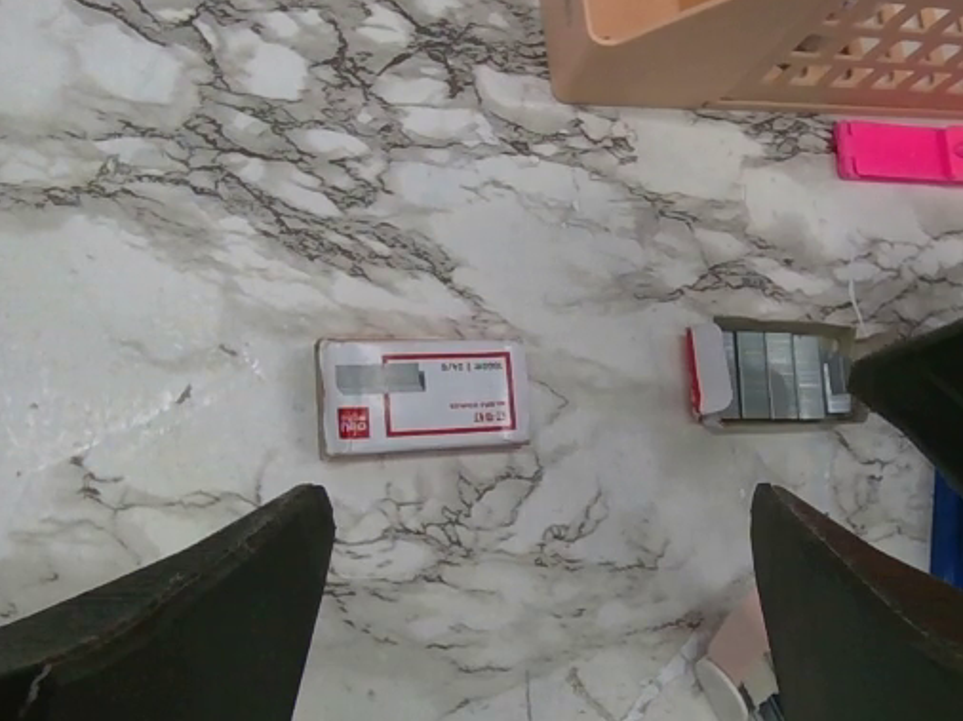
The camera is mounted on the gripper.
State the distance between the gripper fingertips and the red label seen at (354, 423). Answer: About 13.0 cm from the red label seen at (354, 423).
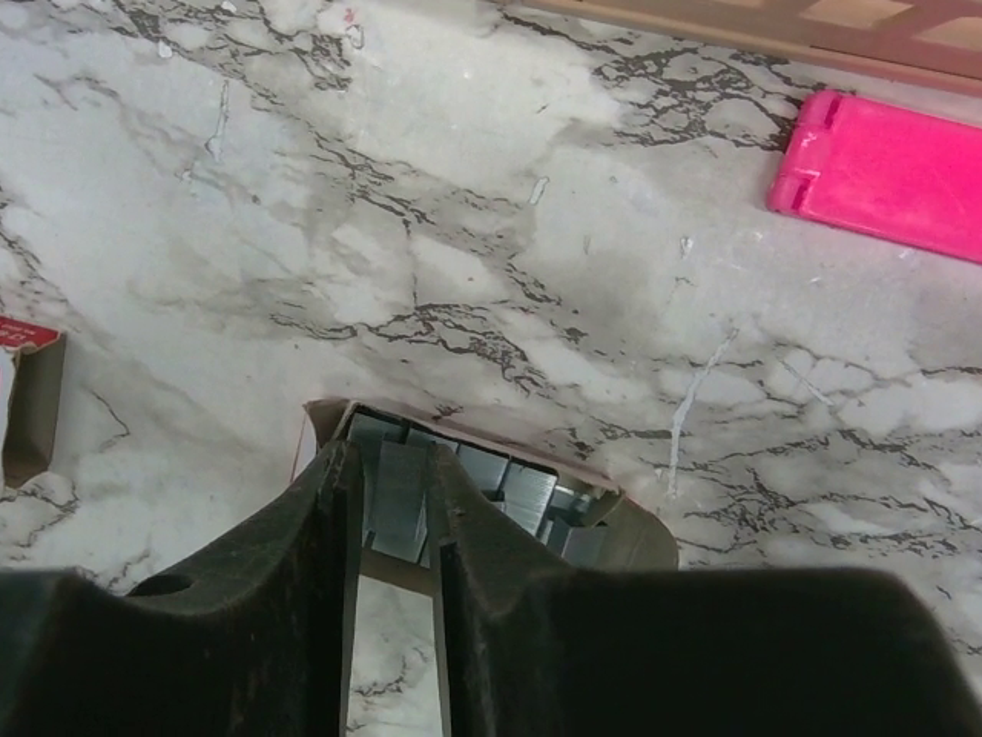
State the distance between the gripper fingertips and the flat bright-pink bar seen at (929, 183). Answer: About 12.6 cm from the flat bright-pink bar seen at (929, 183).
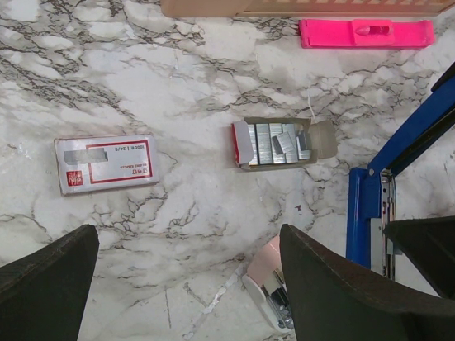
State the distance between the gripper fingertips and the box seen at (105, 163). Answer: About 12.1 cm from the box.
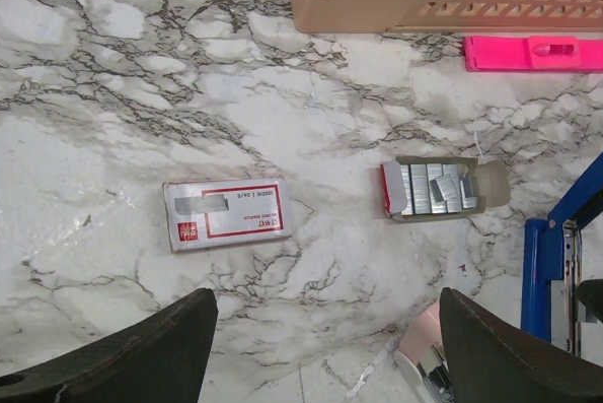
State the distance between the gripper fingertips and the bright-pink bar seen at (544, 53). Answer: About 29.8 cm from the bright-pink bar seen at (544, 53).
